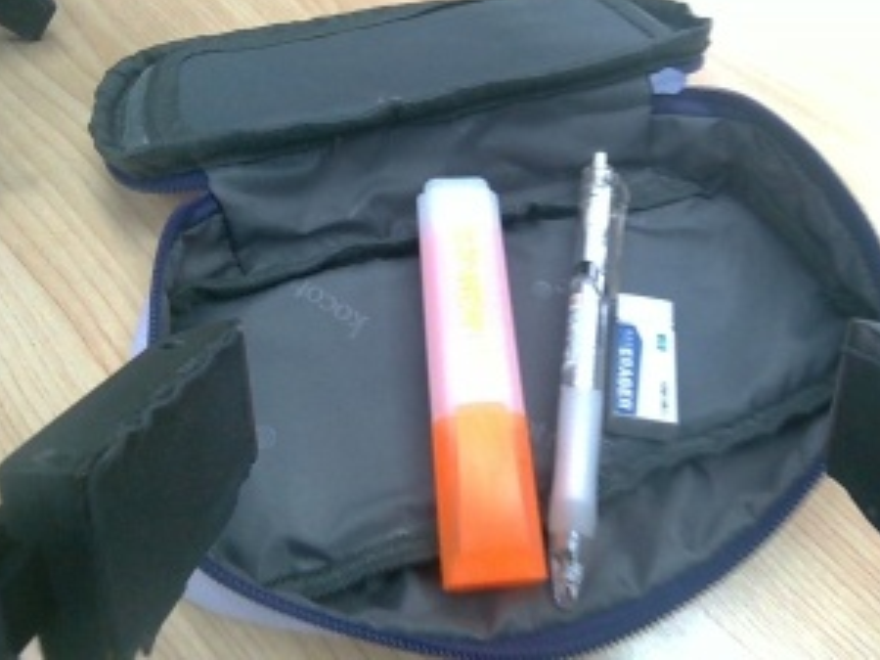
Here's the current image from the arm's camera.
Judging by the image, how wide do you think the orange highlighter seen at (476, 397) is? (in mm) About 25 millimeters
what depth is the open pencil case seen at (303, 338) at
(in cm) About 18.9 centimeters
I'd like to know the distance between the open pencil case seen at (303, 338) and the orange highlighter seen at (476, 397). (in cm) About 5.9 centimeters
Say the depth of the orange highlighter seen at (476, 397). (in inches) About 6.4 inches
